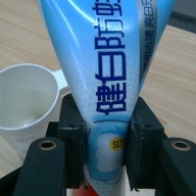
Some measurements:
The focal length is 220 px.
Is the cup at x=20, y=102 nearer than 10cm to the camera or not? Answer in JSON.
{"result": false}
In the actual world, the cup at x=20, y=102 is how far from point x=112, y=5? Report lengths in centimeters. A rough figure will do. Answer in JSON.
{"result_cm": 21}
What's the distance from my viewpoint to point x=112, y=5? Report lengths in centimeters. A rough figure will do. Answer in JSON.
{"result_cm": 7}
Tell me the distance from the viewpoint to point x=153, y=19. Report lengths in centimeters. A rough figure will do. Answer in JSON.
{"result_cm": 8}
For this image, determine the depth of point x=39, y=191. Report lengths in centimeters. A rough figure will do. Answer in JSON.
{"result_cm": 5}
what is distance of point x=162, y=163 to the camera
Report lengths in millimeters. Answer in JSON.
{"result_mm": 71}
